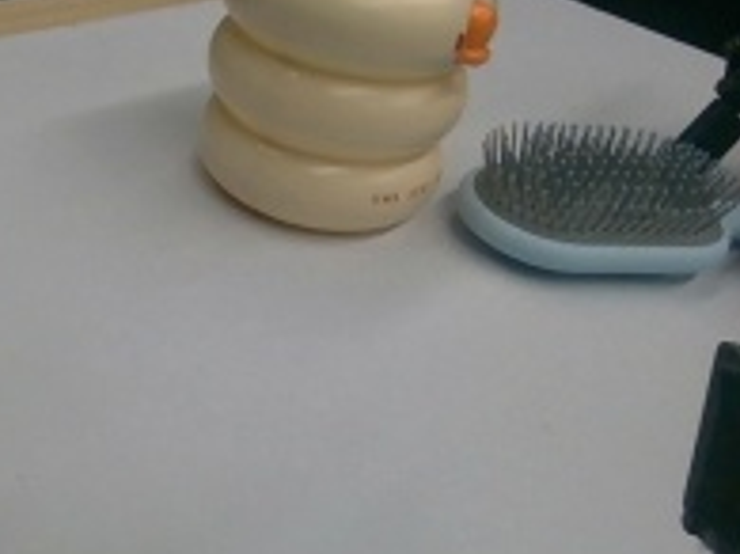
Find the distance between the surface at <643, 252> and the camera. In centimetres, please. Roughly 35.1 cm
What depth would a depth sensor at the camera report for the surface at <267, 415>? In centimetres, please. Roughly 24.8 cm
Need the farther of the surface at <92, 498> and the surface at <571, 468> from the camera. The surface at <571, 468>
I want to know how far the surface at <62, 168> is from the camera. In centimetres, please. Roughly 32.5 cm
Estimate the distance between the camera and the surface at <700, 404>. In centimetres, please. Roughly 30.7 cm
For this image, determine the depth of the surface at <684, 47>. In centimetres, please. Roughly 64.0 cm
